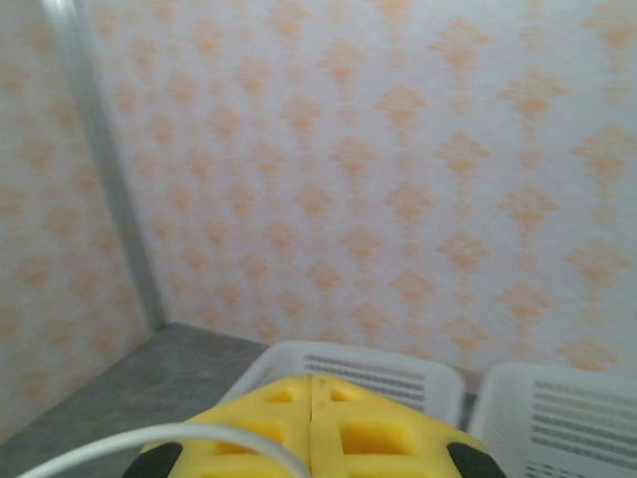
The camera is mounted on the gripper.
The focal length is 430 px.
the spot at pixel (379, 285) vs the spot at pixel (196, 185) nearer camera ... spot at pixel (379, 285)
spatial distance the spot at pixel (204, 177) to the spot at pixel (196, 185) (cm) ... 2.9
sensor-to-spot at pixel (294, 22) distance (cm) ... 54.0
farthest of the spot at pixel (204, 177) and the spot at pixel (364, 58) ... spot at pixel (204, 177)
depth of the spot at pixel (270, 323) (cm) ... 77.8
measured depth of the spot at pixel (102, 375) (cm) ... 77.8
